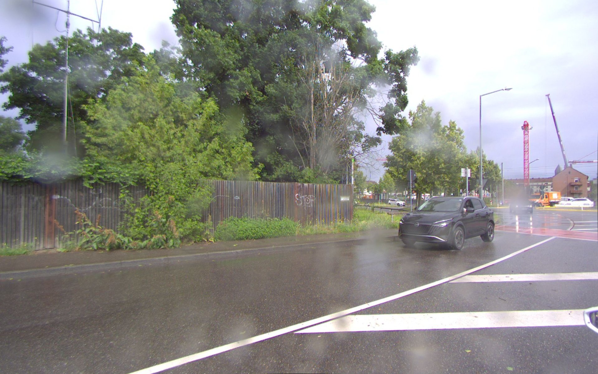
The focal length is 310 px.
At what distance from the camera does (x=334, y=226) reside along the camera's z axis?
43.6ft

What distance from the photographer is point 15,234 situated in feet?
25.8

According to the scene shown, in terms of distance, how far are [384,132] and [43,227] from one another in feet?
62.0

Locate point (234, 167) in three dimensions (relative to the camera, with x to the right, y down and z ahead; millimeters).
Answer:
(-2650, -830, 12167)

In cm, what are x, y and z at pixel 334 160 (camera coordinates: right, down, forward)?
(161, -134, 1508)

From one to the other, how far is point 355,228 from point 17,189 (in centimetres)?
1154

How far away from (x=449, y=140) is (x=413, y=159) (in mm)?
4618

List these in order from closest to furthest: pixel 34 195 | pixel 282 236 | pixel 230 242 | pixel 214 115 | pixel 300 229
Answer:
pixel 34 195 → pixel 230 242 → pixel 282 236 → pixel 300 229 → pixel 214 115

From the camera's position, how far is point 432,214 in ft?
32.4

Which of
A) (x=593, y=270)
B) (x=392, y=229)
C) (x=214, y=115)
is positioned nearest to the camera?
(x=593, y=270)

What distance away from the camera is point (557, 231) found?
13.3 meters

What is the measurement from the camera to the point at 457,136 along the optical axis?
1150 inches

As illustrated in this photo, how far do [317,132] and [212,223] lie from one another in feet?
26.6

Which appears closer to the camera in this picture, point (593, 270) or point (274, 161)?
point (593, 270)

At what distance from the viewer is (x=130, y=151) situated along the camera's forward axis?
39.8 ft

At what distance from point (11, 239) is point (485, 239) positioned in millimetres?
13928

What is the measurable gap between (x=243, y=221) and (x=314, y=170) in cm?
482

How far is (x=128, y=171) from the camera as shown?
30.2 ft

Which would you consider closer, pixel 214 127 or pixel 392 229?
pixel 214 127

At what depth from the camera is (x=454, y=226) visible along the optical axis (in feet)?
31.1

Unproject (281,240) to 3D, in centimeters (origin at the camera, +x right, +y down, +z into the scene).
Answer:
(-75, 182, 1135)

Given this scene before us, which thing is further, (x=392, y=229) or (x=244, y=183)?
(x=392, y=229)

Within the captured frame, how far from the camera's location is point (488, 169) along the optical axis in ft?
261
